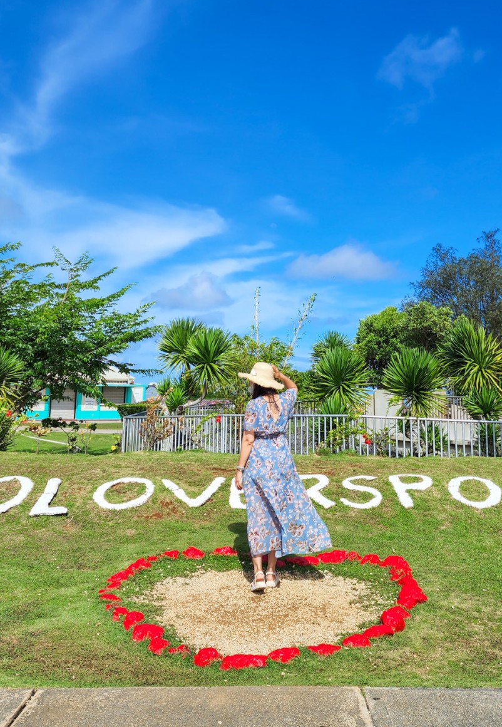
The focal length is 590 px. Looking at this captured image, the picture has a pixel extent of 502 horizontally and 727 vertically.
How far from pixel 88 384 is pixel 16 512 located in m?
9.05

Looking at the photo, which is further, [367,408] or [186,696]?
[367,408]

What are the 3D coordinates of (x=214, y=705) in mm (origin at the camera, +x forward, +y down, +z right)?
(2940, 1720, -184)

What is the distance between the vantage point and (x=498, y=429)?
13.6 metres

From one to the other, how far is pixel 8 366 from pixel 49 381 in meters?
4.05

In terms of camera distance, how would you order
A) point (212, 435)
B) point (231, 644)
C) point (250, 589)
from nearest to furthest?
point (231, 644), point (250, 589), point (212, 435)

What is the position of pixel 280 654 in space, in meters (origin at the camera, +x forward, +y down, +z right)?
(3.70, 1.84, 0.18)

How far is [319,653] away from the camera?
3.74m

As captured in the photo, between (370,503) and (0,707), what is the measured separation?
5999 mm

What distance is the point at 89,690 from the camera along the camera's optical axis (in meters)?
3.15

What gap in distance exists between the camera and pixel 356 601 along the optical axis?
4.79 meters

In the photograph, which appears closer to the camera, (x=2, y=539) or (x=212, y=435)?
(x=2, y=539)

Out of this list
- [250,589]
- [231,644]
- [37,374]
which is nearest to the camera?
[231,644]

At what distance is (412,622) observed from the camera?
4.35 metres

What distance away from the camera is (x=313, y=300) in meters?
15.1

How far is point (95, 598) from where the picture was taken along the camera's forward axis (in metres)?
4.98

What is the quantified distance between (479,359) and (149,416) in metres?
8.45

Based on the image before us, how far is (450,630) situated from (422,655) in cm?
56

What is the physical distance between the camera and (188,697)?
306 centimetres

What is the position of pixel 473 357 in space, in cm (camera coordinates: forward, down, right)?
(1524, -14, 575)

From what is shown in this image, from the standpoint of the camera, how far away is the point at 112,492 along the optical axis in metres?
8.62

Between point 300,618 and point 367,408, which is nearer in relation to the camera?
point 300,618

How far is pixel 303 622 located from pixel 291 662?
719 millimetres
